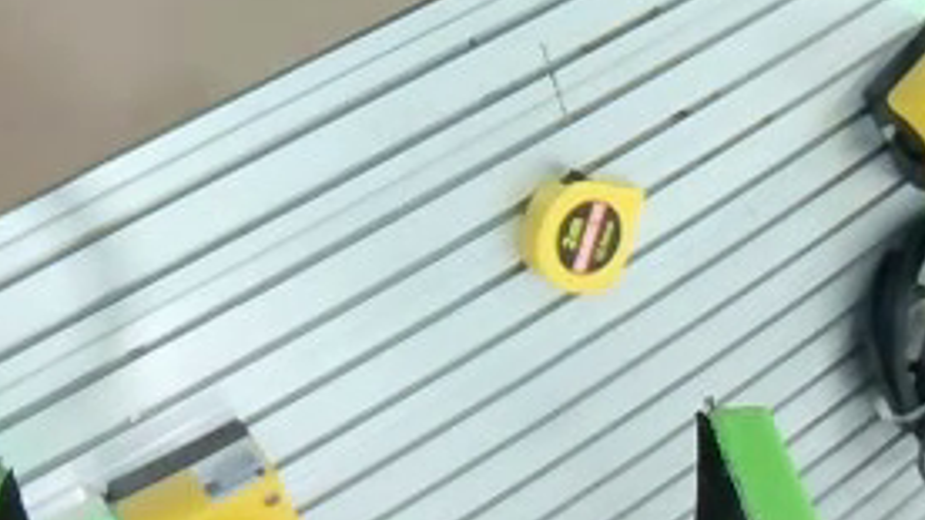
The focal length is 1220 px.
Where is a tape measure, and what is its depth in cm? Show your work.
Position in the image: (581, 223)
Opposite edges: (567, 290), (591, 179)
Size in the image = sqrt((591 - 567)^2 + (290 - 179)^2) = 114 px
Actual size ≈ 5.8 cm
Distance = focal length * actual size / size in the image = 1220 * 5.8 / 114 = 62.1 cm
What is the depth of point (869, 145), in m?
0.702
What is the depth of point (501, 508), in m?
0.654
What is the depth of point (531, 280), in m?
0.629
